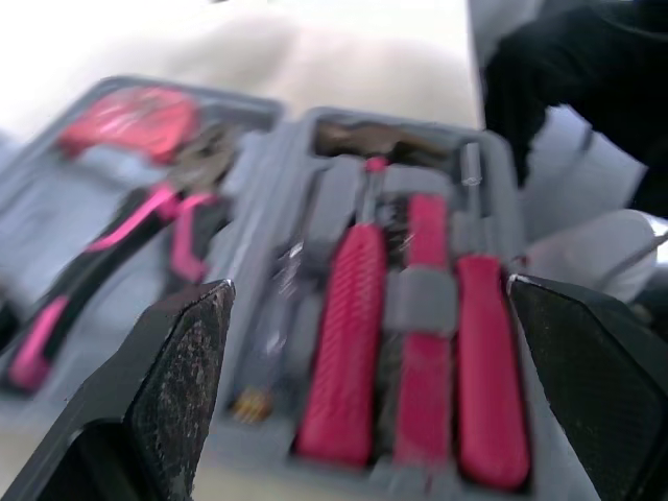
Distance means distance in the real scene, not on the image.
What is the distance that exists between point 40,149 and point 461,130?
9.49 inches

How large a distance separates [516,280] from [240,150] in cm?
18.0

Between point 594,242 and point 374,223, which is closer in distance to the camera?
point 374,223

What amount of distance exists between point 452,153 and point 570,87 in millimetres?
801

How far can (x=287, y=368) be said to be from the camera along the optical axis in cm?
15.9

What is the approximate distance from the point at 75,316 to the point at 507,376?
171 mm

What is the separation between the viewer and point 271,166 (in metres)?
0.222

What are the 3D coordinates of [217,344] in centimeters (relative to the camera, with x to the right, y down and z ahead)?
(-2.6, 2.0, 8.9)

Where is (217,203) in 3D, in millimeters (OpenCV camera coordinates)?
(-61, -25, 207)

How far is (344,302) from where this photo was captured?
0.161m

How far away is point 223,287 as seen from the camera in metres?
0.095

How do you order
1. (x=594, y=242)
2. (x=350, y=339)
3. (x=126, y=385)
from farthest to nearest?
(x=594, y=242), (x=350, y=339), (x=126, y=385)

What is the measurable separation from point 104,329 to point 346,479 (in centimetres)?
10.8

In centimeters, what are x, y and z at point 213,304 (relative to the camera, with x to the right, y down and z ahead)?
(-2.6, 1.1, 8.7)

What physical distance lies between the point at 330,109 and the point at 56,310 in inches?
7.19

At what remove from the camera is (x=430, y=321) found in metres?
0.165

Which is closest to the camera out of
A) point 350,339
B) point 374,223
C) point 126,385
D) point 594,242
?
point 126,385

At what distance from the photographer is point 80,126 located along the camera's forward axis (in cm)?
23.7

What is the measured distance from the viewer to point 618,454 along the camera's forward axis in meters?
0.065

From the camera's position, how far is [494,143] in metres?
0.246

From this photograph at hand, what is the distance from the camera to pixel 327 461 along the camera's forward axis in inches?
5.35

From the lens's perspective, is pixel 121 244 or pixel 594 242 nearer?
pixel 121 244

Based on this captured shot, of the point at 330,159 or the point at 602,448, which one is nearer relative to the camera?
the point at 602,448
